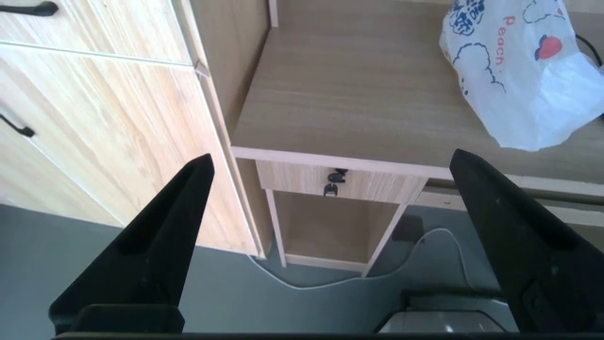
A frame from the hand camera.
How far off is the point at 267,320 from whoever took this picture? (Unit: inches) 39.8 in.
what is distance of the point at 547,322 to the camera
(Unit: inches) 3.2 in.
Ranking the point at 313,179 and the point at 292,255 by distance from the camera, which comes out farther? The point at 292,255.
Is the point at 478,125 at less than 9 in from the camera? No.
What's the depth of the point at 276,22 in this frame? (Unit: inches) 25.5 in.
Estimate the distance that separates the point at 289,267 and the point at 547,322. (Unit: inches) 41.9 in.
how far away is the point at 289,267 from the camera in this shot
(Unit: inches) 43.4 in.
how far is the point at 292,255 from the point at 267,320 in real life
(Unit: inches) 8.9 in.
